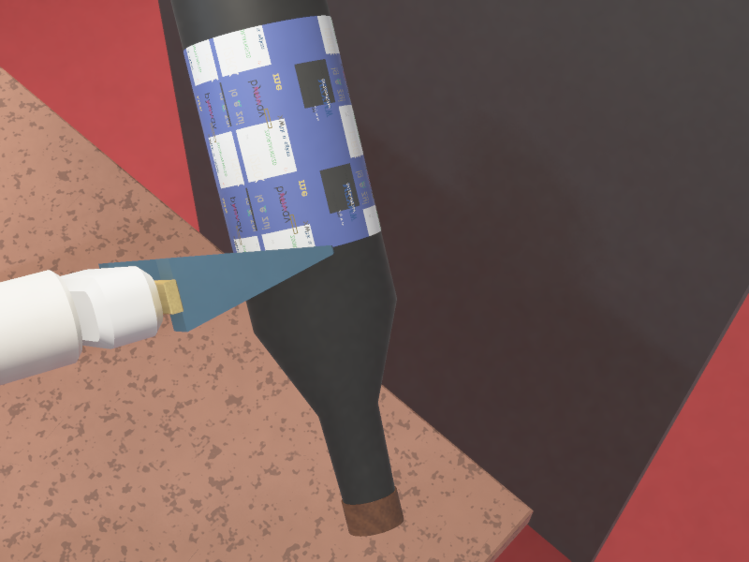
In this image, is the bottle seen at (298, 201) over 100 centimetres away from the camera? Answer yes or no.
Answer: No.
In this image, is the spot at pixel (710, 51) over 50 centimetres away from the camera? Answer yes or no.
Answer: Yes.
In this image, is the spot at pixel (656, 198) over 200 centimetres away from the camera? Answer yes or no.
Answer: No.
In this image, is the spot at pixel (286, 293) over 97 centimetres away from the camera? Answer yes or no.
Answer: No.
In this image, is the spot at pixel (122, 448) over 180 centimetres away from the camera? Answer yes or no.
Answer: No.
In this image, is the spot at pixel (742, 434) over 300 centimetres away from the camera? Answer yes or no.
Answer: No.
